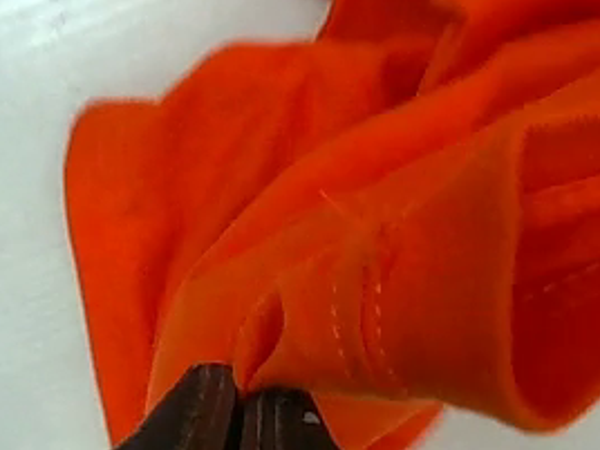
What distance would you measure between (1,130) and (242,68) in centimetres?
7.3

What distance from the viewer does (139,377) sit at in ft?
0.79

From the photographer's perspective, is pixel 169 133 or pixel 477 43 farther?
pixel 169 133

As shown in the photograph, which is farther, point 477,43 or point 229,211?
point 229,211

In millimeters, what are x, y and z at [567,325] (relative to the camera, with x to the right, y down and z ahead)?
(42, 16, 137)

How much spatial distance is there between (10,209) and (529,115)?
0.515ft

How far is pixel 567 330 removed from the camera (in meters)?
0.14

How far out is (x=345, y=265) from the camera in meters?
0.13

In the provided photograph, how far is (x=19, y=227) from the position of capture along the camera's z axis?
242 mm

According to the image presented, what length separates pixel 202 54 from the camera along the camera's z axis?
24.1 centimetres

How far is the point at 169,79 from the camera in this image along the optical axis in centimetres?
24.1

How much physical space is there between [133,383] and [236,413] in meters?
0.13

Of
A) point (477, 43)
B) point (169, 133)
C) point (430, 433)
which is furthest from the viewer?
point (430, 433)

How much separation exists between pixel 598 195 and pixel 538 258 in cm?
1.3

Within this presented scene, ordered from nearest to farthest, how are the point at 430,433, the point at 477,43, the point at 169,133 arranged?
the point at 477,43 → the point at 169,133 → the point at 430,433

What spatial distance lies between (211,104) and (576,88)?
0.339ft

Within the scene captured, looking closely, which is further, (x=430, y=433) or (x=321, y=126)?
(x=430, y=433)

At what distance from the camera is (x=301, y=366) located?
0.426 ft

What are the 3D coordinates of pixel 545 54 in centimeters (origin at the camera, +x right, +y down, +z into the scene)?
(5.1, -3.5, 18.7)

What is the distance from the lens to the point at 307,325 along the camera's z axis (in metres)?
0.13

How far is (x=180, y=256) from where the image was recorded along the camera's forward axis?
0.23 m

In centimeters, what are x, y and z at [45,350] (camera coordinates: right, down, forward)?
(-7.2, 3.6, 24.6)

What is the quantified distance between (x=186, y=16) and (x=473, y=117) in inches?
3.62
